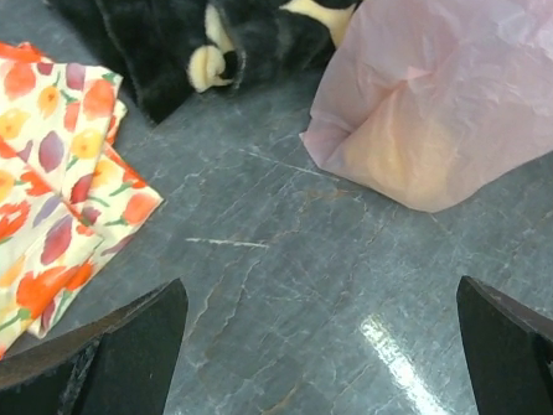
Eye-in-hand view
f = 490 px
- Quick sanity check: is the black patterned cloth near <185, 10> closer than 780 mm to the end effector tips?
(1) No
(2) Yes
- 2
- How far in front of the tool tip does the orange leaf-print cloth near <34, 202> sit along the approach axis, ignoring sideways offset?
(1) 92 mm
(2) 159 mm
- 2
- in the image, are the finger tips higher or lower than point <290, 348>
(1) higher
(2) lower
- 1
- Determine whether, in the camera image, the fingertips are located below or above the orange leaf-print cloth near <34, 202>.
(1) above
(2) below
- 2
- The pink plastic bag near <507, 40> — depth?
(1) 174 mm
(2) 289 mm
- 2
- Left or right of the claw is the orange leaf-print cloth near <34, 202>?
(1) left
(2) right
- 1
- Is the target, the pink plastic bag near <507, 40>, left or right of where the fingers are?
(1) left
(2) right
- 2
